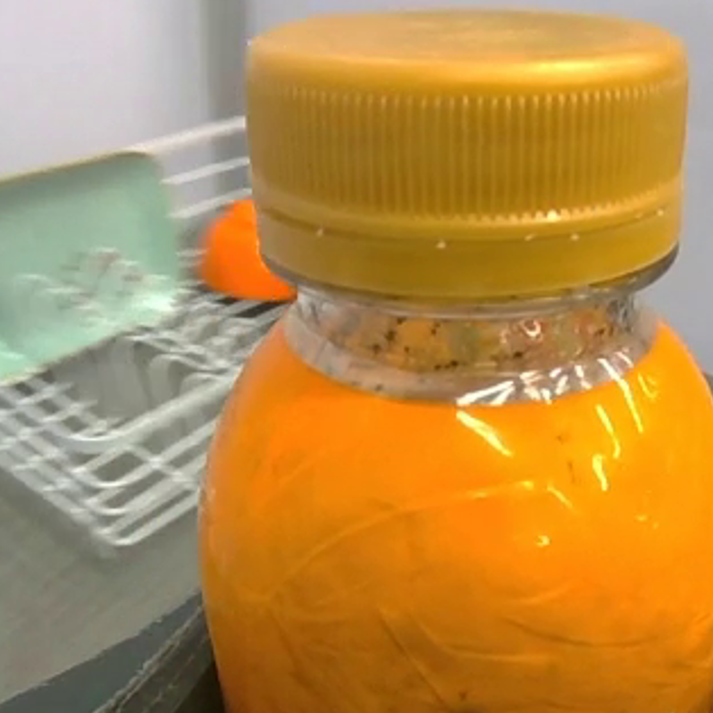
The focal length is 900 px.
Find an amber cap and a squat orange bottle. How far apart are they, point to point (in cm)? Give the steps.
Amber cap: at (446, 153), depth ≈ 6.6 cm
Squat orange bottle: at (471, 507), depth ≈ 7.8 cm
Difference across the image ≈ 2.7 cm
Depth difference = 7.8 − 6.6 = 1.2 cm
Total distance = √(difference across the image² + depth difference²) = √(2.7² + 1.2²) = 3.0 cm
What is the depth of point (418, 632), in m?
0.08
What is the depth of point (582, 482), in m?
0.08
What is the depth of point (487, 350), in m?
0.08
